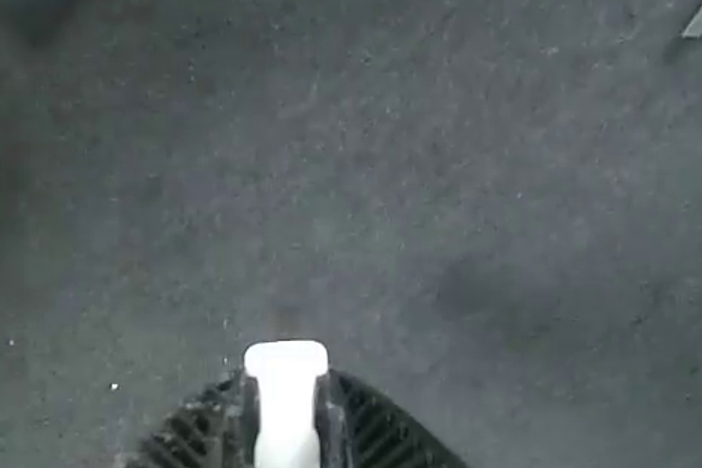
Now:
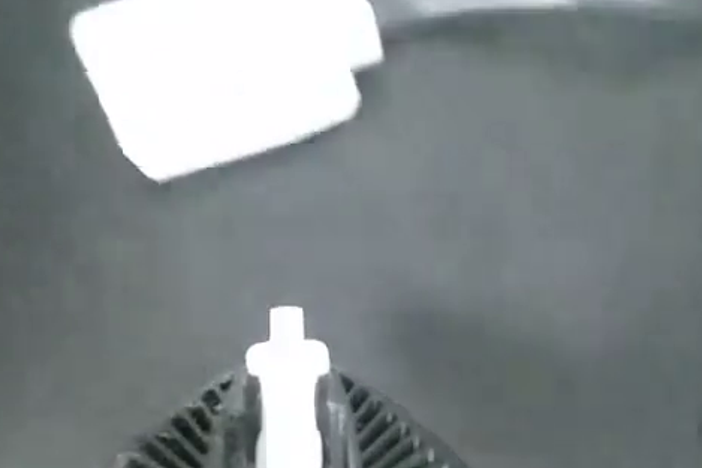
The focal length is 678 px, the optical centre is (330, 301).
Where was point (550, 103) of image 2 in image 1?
out of view
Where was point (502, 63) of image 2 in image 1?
out of view
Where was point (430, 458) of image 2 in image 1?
on the gripper
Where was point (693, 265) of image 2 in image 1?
out of view
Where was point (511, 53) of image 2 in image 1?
out of view
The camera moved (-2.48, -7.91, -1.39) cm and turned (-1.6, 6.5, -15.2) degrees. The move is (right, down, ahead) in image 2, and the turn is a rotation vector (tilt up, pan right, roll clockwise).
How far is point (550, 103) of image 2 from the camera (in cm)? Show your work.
In image 1: out of view, so can't triangulate
Depth ≈ 15.8 cm
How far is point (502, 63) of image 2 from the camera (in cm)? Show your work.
In image 1: out of view, so can't triangulate
Depth ≈ 15.4 cm
